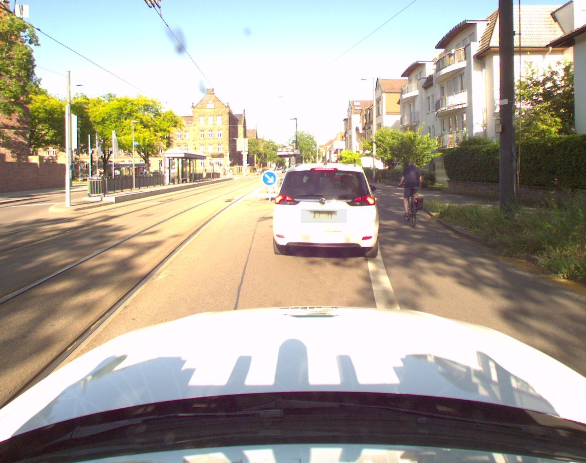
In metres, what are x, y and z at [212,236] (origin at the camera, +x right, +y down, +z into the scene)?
(-1.83, 0.07, 8.71)

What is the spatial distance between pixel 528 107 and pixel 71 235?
817 inches

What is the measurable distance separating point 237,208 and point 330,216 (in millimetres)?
9111

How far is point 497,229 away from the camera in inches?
306

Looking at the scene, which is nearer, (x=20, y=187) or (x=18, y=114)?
(x=20, y=187)

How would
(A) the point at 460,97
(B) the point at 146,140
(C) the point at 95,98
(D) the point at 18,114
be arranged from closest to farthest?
(A) the point at 460,97, (D) the point at 18,114, (B) the point at 146,140, (C) the point at 95,98

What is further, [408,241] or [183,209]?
[183,209]

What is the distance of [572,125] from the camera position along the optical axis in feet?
51.4

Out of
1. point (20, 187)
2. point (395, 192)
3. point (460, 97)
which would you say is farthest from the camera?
point (20, 187)

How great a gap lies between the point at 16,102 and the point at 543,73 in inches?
1656

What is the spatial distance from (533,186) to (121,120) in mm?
54313

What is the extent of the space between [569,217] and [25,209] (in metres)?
17.8

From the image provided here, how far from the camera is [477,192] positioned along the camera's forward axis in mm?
15954

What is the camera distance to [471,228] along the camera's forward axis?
8.56 meters

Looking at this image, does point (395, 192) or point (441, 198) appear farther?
point (395, 192)

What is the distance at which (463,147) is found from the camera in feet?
55.1

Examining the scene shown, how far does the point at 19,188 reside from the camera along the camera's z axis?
27693 mm

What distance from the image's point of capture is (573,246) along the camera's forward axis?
5.50 metres

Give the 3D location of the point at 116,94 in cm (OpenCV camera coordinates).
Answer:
(-2802, -2141, 5682)

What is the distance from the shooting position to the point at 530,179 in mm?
12391

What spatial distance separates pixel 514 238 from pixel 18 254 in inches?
356

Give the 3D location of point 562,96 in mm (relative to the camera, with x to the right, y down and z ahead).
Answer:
(12786, -6230, 16331)

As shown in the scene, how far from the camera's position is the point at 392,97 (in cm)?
4699
